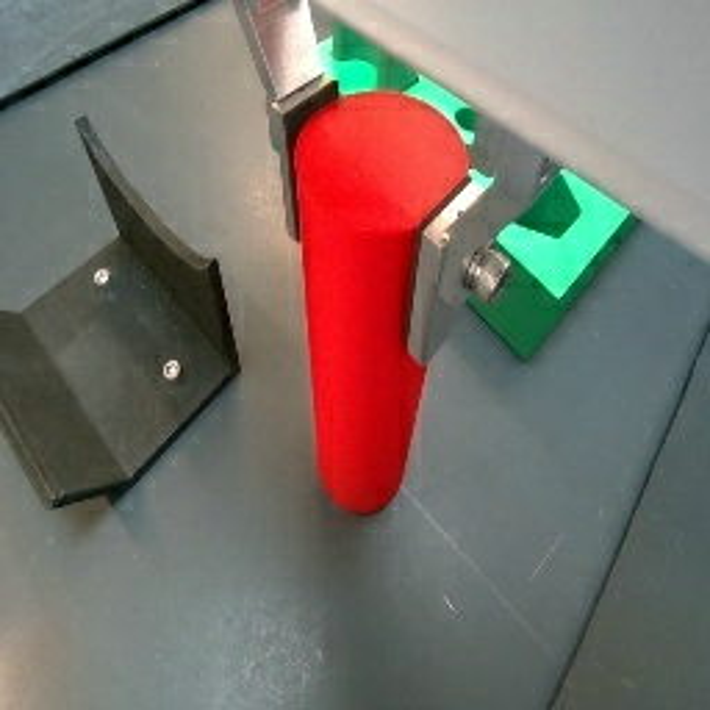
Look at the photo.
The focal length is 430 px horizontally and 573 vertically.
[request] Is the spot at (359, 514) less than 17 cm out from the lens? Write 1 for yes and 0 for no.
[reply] 0
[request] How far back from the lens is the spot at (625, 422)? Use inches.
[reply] ~10.4 in.
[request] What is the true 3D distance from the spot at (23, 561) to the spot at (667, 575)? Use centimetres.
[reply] ~31.3 cm.
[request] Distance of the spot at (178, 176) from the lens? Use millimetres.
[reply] ~334 mm.
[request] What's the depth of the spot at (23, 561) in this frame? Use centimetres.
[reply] ~21.4 cm.
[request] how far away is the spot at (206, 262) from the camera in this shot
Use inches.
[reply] ~8.1 in.
